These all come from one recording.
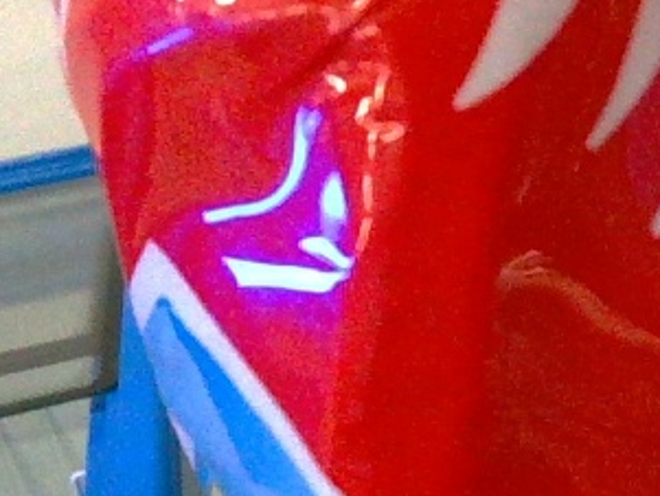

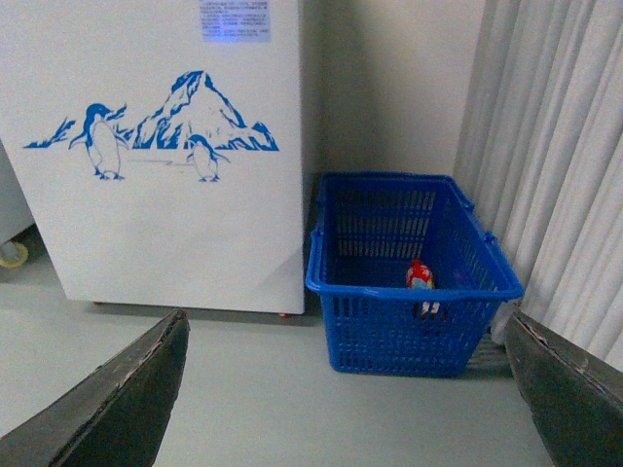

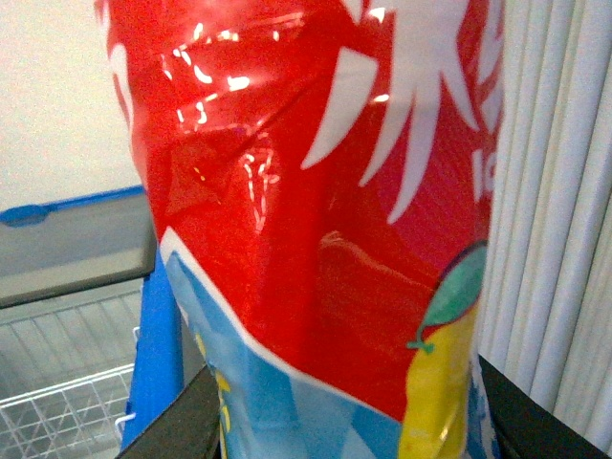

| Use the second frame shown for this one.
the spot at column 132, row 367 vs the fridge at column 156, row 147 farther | The fridge at column 156, row 147 |
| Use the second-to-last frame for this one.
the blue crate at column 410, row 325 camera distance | 0.68 metres |
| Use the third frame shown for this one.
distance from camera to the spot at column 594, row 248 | 0.40 metres |
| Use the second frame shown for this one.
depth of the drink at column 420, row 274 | 0.88 metres |
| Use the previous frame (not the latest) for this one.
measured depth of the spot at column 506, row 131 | 0.75 metres |
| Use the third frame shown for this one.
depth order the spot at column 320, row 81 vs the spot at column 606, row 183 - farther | The spot at column 606, row 183 |
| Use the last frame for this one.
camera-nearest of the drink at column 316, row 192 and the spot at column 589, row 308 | The drink at column 316, row 192 |
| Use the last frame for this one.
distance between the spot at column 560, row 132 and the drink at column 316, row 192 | 0.44 metres |
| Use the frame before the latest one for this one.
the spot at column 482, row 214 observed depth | 0.87 metres |
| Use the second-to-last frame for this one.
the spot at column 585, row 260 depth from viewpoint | 0.53 metres |
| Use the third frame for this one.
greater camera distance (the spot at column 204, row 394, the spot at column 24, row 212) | The spot at column 24, row 212 |
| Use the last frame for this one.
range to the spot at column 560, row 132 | 0.40 metres |
